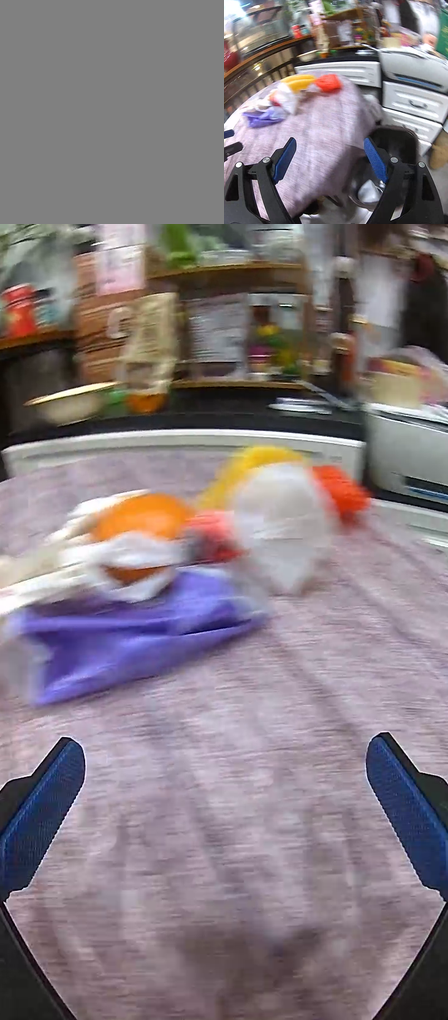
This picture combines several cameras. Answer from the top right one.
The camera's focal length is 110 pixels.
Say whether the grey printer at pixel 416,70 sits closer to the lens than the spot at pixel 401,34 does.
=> Yes
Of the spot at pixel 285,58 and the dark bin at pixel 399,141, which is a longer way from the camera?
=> The spot at pixel 285,58
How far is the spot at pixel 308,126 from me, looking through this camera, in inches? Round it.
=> 9 in
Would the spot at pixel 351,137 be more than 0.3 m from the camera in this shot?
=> No
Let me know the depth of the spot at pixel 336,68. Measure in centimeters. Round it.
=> 65 cm
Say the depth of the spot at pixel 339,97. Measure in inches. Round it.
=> 11 in
